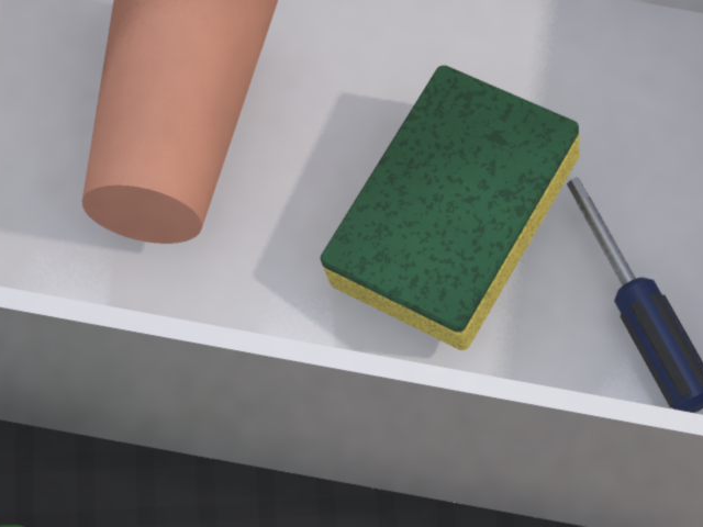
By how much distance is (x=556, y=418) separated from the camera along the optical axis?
545 mm

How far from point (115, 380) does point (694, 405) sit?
0.23m

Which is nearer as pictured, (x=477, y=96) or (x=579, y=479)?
(x=579, y=479)

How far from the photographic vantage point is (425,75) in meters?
0.72

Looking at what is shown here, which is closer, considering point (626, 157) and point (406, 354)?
point (406, 354)

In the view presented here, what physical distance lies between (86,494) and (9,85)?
0.19 metres

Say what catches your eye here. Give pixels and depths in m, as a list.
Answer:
- screwdriver (651, 323): 0.662 m
- sponge (452, 205): 0.654 m

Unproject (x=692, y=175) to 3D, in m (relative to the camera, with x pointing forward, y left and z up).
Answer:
(0.715, -0.150, 0.039)

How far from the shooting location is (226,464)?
0.64 metres

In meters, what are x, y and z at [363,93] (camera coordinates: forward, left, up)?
(0.718, -0.005, 0.075)

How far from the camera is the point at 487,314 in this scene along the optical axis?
659 millimetres

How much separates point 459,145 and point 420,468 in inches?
5.39

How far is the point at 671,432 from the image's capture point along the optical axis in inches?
21.23

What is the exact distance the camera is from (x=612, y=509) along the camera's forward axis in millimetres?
622

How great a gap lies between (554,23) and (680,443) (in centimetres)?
26.0

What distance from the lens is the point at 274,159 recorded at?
0.70m

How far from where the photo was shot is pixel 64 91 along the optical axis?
27.76 inches
